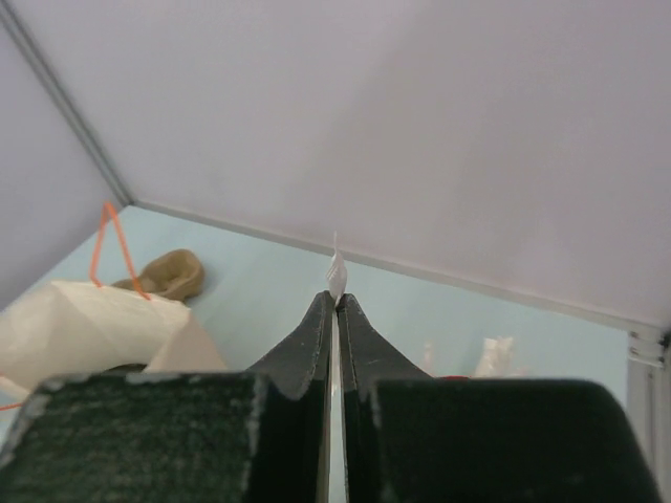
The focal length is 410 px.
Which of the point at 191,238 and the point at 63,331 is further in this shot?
the point at 191,238

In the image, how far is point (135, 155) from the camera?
0.93 meters

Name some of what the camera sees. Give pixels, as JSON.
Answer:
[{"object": "thin white stick", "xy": [336, 275]}]

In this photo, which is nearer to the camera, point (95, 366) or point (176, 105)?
point (95, 366)

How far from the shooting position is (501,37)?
44.6 cm

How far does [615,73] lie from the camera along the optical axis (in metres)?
0.42

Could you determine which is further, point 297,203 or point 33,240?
point 33,240

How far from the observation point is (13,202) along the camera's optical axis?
0.85 meters

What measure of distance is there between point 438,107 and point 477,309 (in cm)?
32.8

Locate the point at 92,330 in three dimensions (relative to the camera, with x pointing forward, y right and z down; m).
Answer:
(0.525, -0.320, 0.099)

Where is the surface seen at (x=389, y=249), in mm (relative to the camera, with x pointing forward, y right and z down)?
(767, 92, -8)

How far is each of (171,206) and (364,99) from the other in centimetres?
64.1

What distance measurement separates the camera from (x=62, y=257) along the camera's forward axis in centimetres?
96.8

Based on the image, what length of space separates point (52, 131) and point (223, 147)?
427 millimetres

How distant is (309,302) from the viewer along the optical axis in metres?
0.73

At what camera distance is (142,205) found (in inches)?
41.38

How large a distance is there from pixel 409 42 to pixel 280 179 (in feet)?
1.17

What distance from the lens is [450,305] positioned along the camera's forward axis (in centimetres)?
68.5
